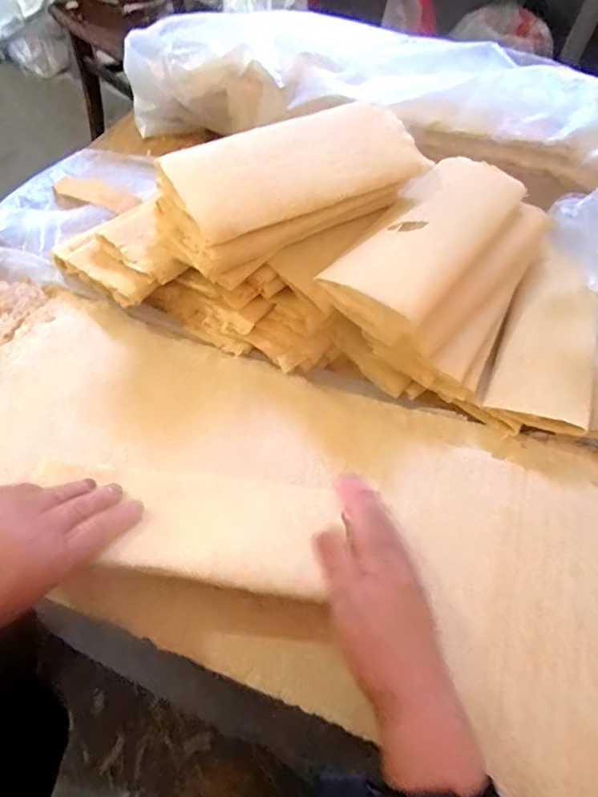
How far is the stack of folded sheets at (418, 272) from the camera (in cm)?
55.5
